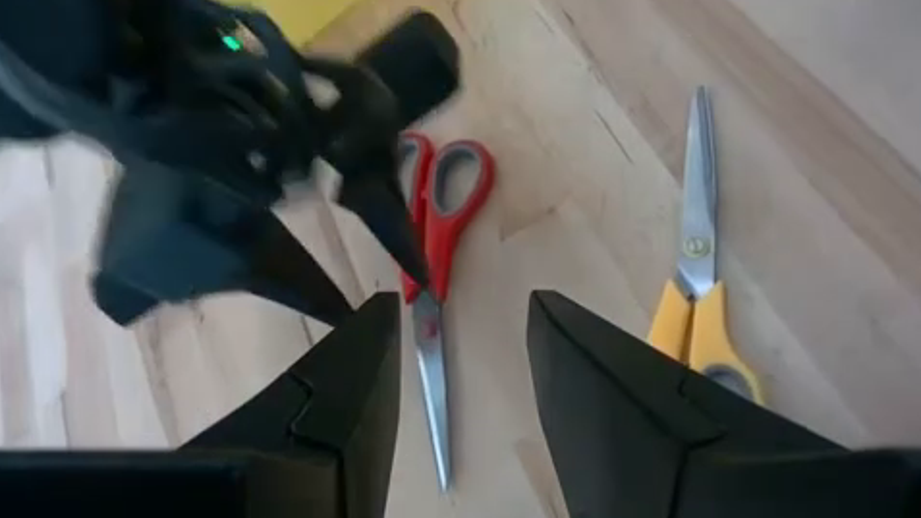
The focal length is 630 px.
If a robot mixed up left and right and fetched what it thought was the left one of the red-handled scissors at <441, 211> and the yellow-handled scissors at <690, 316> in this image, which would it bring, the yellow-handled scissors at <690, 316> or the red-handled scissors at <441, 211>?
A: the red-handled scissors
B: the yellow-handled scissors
B: the yellow-handled scissors
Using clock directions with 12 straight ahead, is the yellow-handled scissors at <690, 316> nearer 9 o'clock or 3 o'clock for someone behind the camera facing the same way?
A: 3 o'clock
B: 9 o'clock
A: 3 o'clock
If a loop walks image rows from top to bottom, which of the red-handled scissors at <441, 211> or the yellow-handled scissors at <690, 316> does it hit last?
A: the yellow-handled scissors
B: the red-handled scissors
A: the yellow-handled scissors
